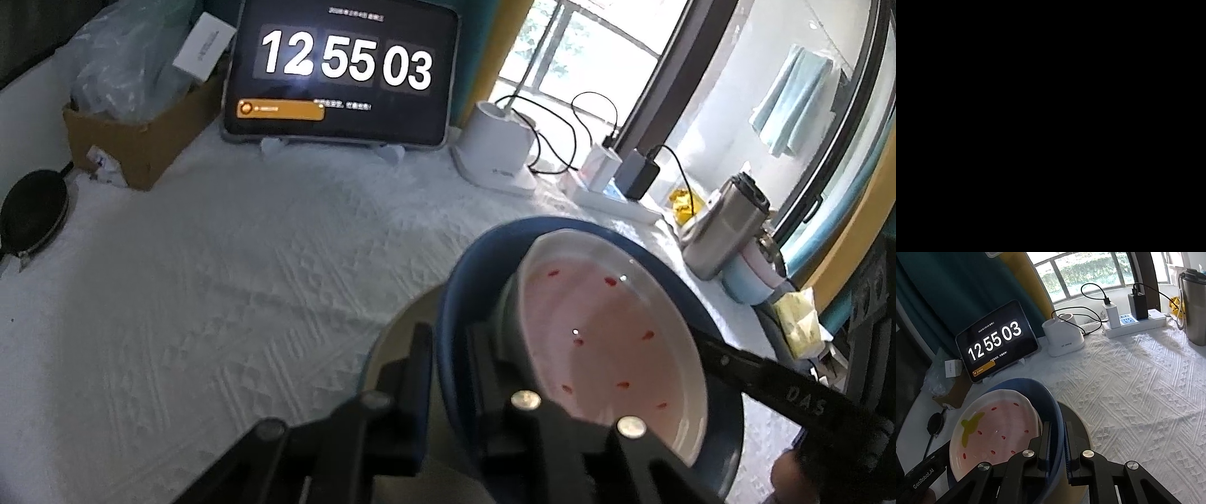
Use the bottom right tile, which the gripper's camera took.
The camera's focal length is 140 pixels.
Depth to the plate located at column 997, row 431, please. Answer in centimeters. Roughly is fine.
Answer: The camera is 16 cm from the plate located at column 997, row 431.
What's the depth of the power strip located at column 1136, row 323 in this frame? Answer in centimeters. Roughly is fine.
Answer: It's 30 cm away.
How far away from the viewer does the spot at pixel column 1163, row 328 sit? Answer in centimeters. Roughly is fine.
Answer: That's 28 cm.
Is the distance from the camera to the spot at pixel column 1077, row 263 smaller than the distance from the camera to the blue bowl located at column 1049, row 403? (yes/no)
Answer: No
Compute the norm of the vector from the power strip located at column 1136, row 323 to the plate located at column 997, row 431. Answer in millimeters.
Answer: 372 mm or so.
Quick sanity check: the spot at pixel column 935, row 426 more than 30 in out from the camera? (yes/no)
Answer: No
